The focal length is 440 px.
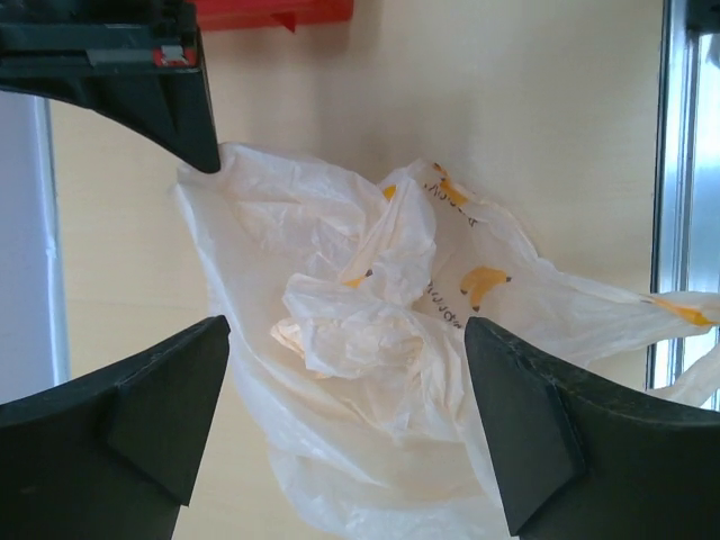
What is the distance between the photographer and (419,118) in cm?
39.3

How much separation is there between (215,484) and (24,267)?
39.6 centimetres

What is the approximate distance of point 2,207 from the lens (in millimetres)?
570

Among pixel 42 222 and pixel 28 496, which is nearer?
pixel 28 496

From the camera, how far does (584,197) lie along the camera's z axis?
0.351 m

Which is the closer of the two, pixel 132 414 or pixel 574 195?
pixel 132 414

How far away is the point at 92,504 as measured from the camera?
0.251 feet

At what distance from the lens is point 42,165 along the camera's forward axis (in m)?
0.589

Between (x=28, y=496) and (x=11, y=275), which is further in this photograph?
(x=11, y=275)

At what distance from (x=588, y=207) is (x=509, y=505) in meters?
0.303

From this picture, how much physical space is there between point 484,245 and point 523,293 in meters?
0.052

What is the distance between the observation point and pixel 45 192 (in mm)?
592

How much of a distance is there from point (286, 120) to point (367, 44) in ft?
0.350

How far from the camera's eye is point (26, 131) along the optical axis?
1.933ft

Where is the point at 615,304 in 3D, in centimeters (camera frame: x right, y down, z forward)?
(19.7, 2.2, 34.0)

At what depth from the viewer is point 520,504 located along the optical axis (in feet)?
0.333

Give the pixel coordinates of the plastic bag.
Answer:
[336, 258]

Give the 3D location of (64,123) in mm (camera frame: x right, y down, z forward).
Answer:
(-385, -197, 561)
